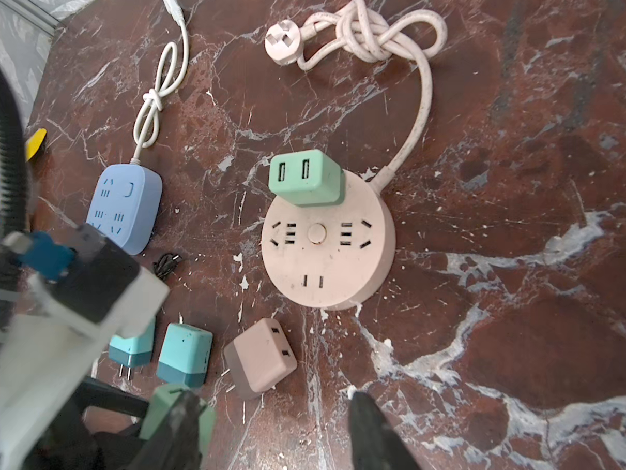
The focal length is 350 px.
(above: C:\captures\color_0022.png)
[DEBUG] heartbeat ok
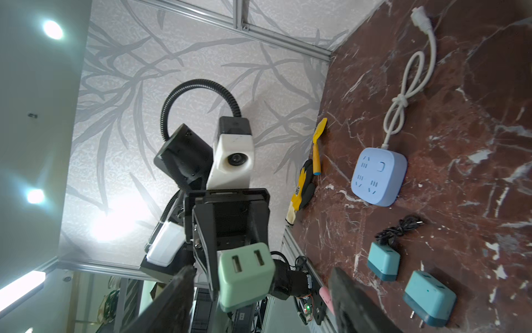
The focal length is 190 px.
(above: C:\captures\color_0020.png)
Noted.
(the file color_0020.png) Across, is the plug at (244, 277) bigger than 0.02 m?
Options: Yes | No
Yes
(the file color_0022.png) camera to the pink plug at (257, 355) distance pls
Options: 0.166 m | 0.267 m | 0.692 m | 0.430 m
0.267 m
